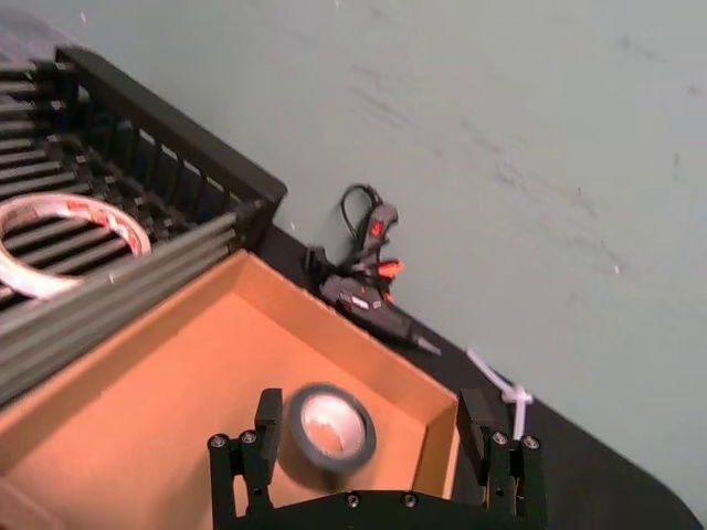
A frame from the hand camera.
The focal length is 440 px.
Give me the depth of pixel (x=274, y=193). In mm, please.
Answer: Pixel (x=274, y=193) sits about 319 millimeters away.
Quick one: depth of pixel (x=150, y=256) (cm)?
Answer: 23.0 centimeters.
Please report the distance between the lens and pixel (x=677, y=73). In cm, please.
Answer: The depth is 29.4 centimeters.
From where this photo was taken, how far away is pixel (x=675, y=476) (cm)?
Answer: 42.3 centimeters or so.
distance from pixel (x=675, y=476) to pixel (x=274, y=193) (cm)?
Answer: It comes to 46.5 centimeters.
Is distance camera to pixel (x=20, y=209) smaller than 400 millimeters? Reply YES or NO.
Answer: YES
